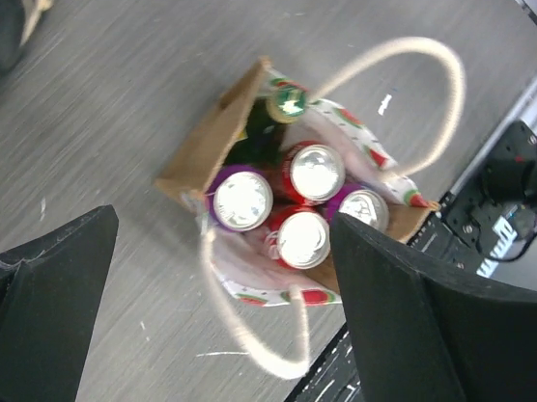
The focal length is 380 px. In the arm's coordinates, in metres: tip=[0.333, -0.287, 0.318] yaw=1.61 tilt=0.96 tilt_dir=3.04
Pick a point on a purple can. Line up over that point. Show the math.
Purple can: pixel (240, 195)
Going straight down, the gripper lands at: (173, 201)
Error right in the picture: about 0.053 m
Error up in the picture: about 0.008 m
Picture right, in the arm's axes = (cos(yaw), sin(yaw)) = (cos(1.61), sin(1.61)) = (-0.039, 0.999)
Picture up, in the arm's axes = (-sin(yaw), cos(yaw)) = (-0.999, -0.039)
Move = error right * picture right + error up * picture up = 0.053 * (-0.039, 0.999) + 0.008 * (-0.999, -0.039) = (-0.010, 0.053) m
New position = tip + move = (0.333, -0.287) + (-0.010, 0.053) = (0.323, -0.234) m
Length of the move = sqrt((-0.010)^2 + 0.053^2) = 0.054 m
Lined up already (within 0.02 m)? 0.054 >= 0.02, so no
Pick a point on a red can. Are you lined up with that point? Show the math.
Red can: pixel (310, 175)
Going straight down, the gripper lands at: (173, 201)
Error right in the picture: about 0.122 m
Error up in the picture: about 0.027 m
Picture right, in the arm's axes = (cos(yaw), sin(yaw)) = (cos(1.61), sin(1.61)) = (-0.039, 0.999)
Picture up, in the arm's axes = (-sin(yaw), cos(yaw)) = (-0.999, -0.039)
Move = error right * picture right + error up * picture up = 0.122 * (-0.039, 0.999) + 0.027 * (-0.999, -0.039) = (-0.032, 0.121) m
New position = tip + move = (0.333, -0.287) + (-0.032, 0.121) = (0.301, -0.166) m
Length of the move = sqrt((-0.032)^2 + 0.121^2) = 0.125 m
Lined up (within 0.02 m)? 0.125 >= 0.02, so no
